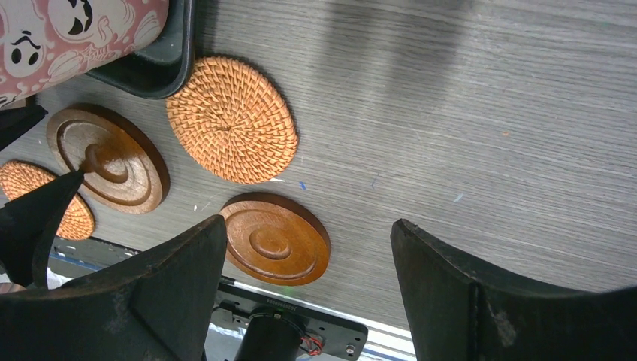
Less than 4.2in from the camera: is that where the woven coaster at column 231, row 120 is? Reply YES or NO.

NO.

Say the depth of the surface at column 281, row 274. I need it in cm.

Around 32.0cm.

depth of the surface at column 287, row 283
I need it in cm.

Around 32.3cm.

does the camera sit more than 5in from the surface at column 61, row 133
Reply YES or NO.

YES.

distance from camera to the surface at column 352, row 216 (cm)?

Around 26.4cm.

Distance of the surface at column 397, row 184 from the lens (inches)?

Around 9.3in.

